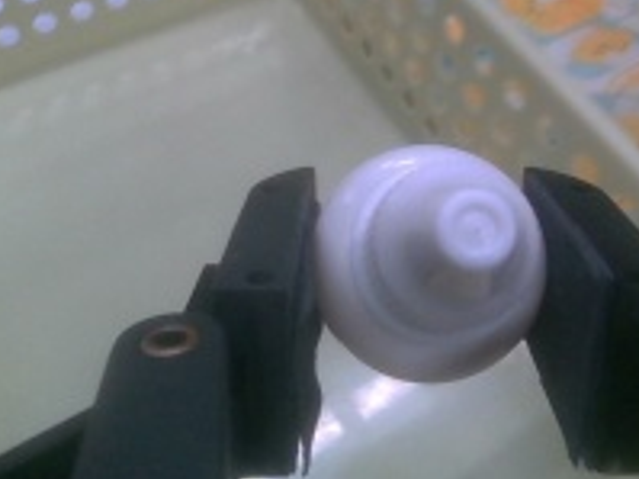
If I'm looking through this camera, how far away is the basket at pixel [40, 40]? Roughly is fine. Don't use digits.
Twenty-eight centimetres

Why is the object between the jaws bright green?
It isn't green, the object between the jaws is white with a slight purple tint.

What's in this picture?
Black gripper jaws are holding a rounded white plastic object with a small raised knob, above a pale basket with perforated sides, with a patterned orange and blue surface in the top right corner.

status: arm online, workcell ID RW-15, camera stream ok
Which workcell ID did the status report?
The status reported workcell ID RW-15.

